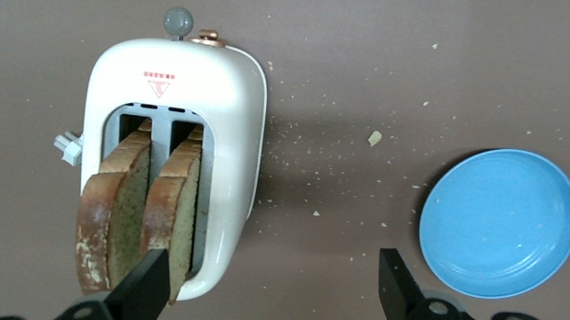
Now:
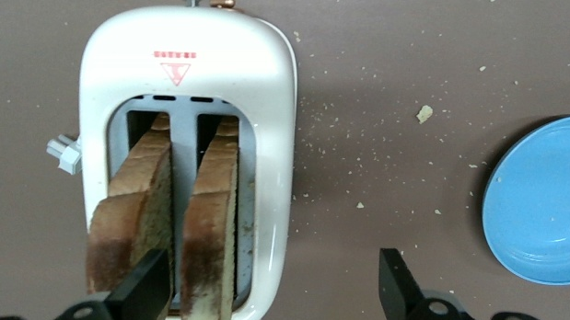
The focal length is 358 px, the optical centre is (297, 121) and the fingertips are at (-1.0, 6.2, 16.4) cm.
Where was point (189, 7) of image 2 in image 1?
[174, 41]
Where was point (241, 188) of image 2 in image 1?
[202, 180]
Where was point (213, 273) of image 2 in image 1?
[165, 231]
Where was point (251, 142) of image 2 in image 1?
[211, 145]
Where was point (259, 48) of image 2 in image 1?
[222, 76]
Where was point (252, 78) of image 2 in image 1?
[215, 97]
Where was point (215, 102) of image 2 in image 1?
[186, 112]
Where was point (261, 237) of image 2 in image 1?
[213, 220]
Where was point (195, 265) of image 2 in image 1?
[153, 223]
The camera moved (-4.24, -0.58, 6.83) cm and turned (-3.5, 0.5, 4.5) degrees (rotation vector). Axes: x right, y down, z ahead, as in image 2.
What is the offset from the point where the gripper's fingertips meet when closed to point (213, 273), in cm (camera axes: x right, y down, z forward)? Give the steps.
Match in image 1: (165, 231)
Lens distortion: small
Corrected for the turn = (165, 231) rotated by (3.5, -0.5, -4.5) degrees = (172, 218)
Disparity in y = 218 - 273 = -55 px
Pixels from centre = 218 - 121 = 97 px
Depth = (focal length × move down - pixels from centre × move ahead) / disparity = (358 × (-0.58) - 97 × 6.83) / (-55) = (-207.64 - 662.51) / (-55) = -870.15 / (-55) = 15.8 cm
Right of the camera = (x - centre x) × depth / focal length = (213 - 297) × 15.8 / 358 = -3.7 cm
Down from the camera = (y - centre y) × depth / focal length = (273 - 121) × 15.8 / 358 = 6.7 cm
From the fingertips = (right, down, depth) - fingertips = (-3.7, 6.7, 15.8) - (-1.0, 6.2, 16.4) = (-2.7, 0.5, -0.6) cm
Would the fingertips close on that exact spot? maybe
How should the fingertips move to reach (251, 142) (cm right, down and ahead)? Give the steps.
Match in image 1: (211, 145)
Lens distortion: small
Corrected for the turn = (211, 145) rotated by (3.5, -0.5, -4.5) degrees = (209, 130)
Disparity in x = 209 - 251 = -42 px
Pixels from centre = 209 - 297 = -88 px
Depth = (focal length × move right - pixels from centre × move ahead) / disparity = (358 × (-4.24) - (-88) × 6.83) / (-42) = (-1517.92 - (-601.04)) / (-42) = -916.88 / (-42) = 21.8 cm
Right of the camera = (x - centre x) × depth / focal length = (251 - 297) × 21.8 / 358 = -2.8 cm
Down from the camera = (y - centre y) × depth / focal length = (142 - 121) × 21.8 / 358 = 1.3 cm
From the fingertips = (right, down, depth) - fingertips = (-2.8, 1.3, 21.8) - (-1.0, 6.2, 16.4) = (-1.8, -4.9, 5.4) cm
Would the fingertips close on that exact spot? no
